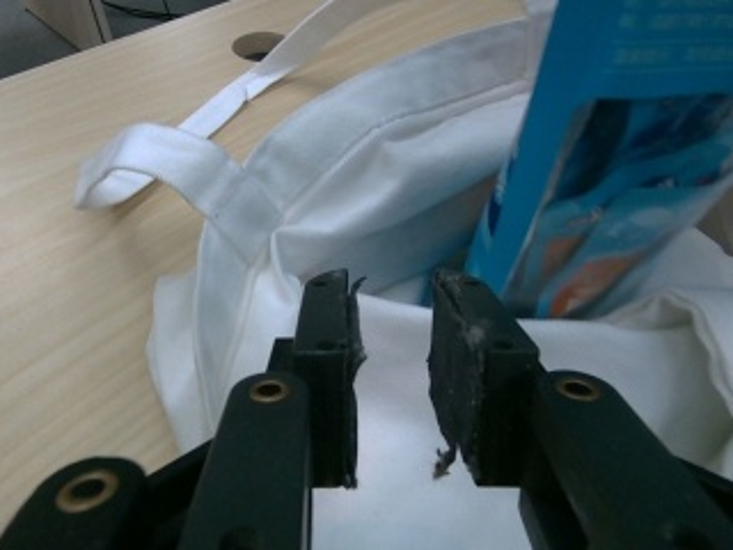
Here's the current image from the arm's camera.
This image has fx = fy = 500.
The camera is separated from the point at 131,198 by 27 cm.
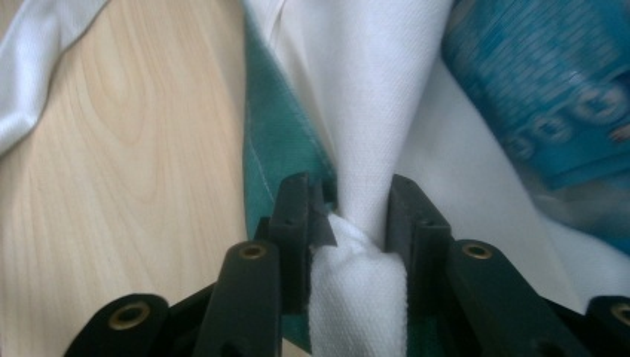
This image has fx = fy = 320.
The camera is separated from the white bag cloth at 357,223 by 9 cm.
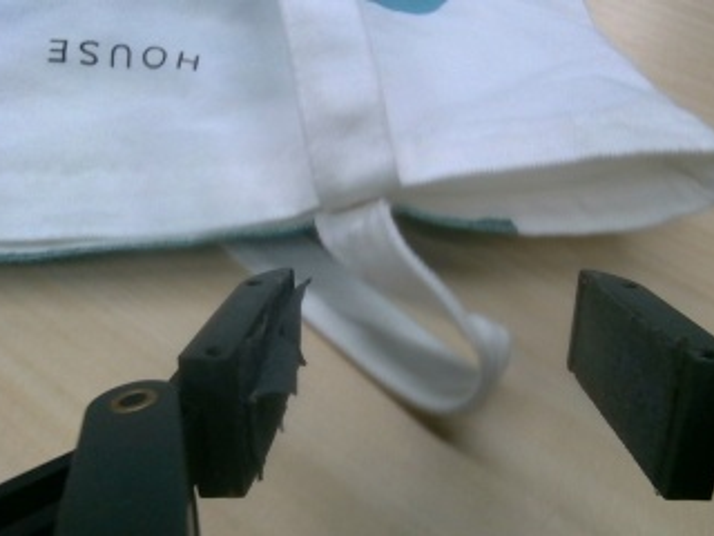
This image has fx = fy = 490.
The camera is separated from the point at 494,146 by 16 cm.
